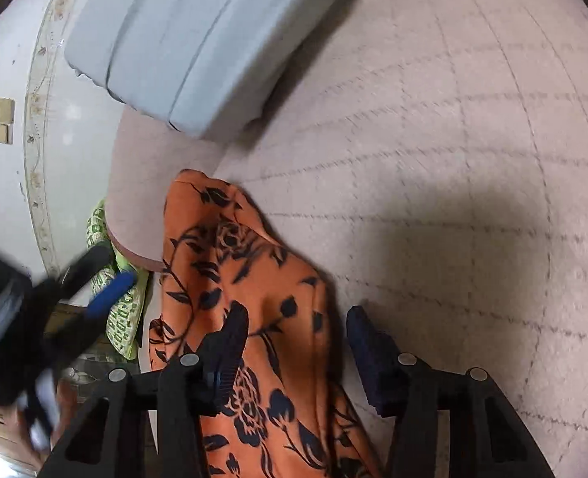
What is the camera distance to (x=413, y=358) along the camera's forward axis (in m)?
0.07

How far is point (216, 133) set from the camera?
0.23m

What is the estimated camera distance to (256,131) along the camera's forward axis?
0.861ft

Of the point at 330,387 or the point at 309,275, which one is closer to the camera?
the point at 330,387

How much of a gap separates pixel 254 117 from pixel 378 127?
6.42 inches

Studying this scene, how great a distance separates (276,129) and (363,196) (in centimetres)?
13.2

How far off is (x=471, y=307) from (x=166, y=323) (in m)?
0.16

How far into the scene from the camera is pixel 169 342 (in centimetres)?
13.8

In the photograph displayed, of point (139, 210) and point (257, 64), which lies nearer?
point (257, 64)

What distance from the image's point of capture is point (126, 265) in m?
0.61

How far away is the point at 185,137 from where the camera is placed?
0.37 meters

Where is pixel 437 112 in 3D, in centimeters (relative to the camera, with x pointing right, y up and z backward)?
(7.2, 6.4, -10.2)

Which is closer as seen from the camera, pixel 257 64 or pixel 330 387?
pixel 330 387

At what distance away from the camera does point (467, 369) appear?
0.07 meters

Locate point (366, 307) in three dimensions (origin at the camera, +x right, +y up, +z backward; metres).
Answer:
(0.037, -0.034, -0.122)

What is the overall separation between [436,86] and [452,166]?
0.162ft

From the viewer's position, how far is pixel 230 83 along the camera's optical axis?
190 millimetres
